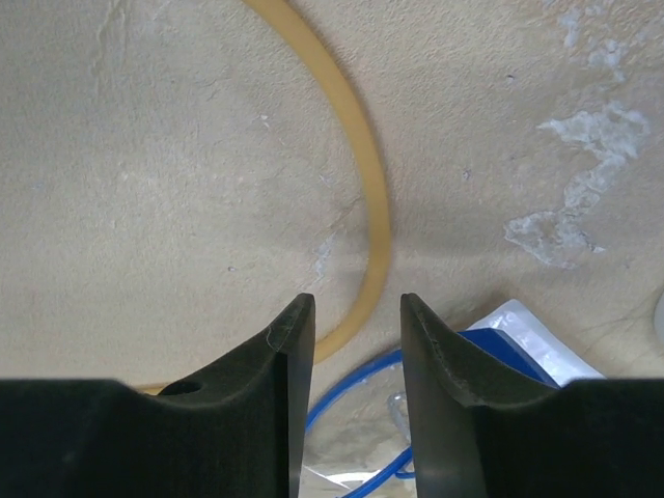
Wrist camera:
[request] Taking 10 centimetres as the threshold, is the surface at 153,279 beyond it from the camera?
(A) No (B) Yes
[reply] (B)
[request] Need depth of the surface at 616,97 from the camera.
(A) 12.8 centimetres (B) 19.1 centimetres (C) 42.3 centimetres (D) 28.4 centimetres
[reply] (A)
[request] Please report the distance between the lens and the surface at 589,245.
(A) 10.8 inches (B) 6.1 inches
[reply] (B)
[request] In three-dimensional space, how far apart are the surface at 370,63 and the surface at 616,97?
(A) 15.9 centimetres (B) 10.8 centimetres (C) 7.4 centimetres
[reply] (C)
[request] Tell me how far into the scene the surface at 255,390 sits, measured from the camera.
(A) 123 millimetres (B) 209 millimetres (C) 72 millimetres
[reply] (C)
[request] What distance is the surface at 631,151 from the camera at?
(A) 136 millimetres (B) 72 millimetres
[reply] (A)
